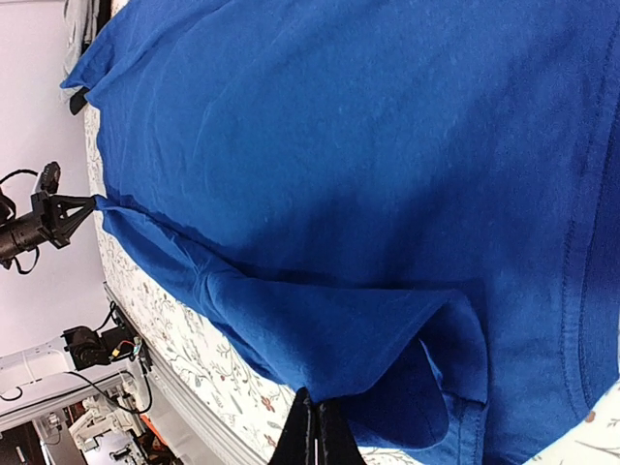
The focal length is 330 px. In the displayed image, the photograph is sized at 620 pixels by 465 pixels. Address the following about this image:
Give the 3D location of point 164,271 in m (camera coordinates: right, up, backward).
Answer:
(-0.152, -0.042, -0.316)

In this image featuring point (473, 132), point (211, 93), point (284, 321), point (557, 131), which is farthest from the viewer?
point (211, 93)

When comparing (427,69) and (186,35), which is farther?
(186,35)

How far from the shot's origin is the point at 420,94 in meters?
0.120

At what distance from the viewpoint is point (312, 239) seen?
18.1 cm

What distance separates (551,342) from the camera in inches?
3.89

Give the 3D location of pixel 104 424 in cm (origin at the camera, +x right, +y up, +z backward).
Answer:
(-94.5, -88.3, -111.8)

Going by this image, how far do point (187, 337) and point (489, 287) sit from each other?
353mm

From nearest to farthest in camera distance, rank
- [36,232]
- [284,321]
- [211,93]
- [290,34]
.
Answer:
[284,321], [290,34], [211,93], [36,232]

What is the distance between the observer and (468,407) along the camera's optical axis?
4.99 inches

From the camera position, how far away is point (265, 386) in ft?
0.873

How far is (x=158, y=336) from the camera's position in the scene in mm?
470

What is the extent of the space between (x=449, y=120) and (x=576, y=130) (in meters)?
0.049

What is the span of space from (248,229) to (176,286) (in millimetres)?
134

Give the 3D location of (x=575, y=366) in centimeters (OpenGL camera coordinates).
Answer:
(10.0, -5.2, -9.0)

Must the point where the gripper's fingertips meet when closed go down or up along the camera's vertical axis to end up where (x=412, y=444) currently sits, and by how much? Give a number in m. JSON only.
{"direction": "down", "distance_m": 0.031}

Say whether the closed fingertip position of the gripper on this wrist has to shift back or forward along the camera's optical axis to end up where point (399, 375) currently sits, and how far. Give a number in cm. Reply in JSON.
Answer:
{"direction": "forward", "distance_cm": 3.0}

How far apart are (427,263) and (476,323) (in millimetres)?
33

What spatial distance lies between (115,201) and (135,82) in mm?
207

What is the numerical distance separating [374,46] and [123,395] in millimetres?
1610

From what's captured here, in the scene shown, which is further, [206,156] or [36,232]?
[36,232]

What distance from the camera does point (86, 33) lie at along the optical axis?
14.08 inches

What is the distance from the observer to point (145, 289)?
447 mm

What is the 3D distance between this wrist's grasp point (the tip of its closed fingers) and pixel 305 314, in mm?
42

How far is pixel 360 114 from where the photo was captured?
0.142 m

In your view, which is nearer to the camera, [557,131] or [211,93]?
[557,131]

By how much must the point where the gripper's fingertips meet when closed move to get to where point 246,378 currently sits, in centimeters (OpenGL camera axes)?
(-6.3, -8.7, -19.5)
